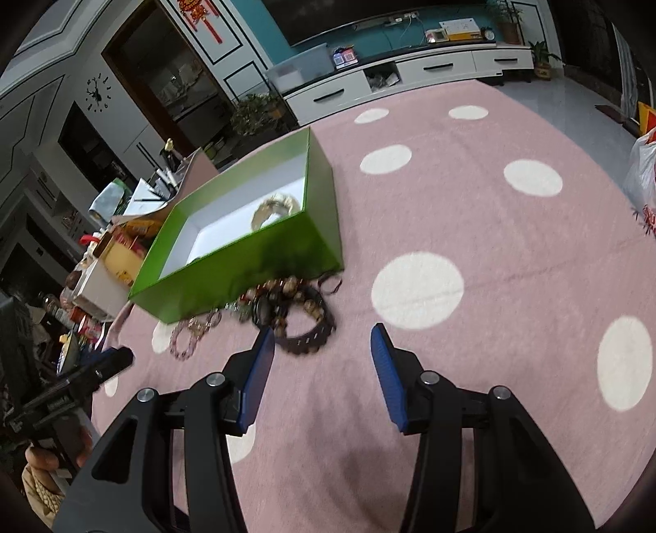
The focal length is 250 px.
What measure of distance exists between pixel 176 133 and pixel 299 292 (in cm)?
295.5

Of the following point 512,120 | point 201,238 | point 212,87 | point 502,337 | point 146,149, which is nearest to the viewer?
point 502,337

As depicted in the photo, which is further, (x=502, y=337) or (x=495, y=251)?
(x=495, y=251)

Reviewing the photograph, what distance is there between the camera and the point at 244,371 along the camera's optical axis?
83 mm

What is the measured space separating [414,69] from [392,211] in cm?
174.2

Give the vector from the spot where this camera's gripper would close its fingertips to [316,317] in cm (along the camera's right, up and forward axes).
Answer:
(-0.8, -0.5, 7.3)

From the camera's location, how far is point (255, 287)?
0.786ft

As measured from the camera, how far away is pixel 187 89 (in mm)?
2898

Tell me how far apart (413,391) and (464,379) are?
85 millimetres

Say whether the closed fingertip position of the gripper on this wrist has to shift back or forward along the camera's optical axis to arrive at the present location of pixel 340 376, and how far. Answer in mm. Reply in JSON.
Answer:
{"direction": "forward", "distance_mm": 39}

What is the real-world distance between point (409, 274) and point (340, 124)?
409 mm

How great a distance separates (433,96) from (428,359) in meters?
0.493

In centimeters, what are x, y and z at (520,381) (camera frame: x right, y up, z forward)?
(12.0, -7.1, 10.8)

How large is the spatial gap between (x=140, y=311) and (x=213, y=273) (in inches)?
11.69

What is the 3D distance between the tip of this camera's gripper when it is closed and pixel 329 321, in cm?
5.7

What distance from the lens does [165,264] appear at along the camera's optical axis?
0.337m

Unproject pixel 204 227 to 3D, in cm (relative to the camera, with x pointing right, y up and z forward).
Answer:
(-22.3, 7.2, 42.9)

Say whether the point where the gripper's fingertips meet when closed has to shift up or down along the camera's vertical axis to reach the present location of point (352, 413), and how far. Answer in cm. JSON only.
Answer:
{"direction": "down", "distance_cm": 6.2}

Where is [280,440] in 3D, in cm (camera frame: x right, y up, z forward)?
(-3.3, -12.9, 15.3)

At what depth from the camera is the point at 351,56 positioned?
4.342 feet

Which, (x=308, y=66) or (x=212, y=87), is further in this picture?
(x=212, y=87)

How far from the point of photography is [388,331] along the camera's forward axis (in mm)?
174

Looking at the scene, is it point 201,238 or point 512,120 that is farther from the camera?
point 201,238

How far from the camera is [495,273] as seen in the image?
15.9 cm

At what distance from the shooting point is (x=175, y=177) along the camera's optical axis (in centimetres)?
51.7

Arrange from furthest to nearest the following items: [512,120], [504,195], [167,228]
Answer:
[167,228] > [512,120] > [504,195]

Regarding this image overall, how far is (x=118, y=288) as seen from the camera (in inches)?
16.77
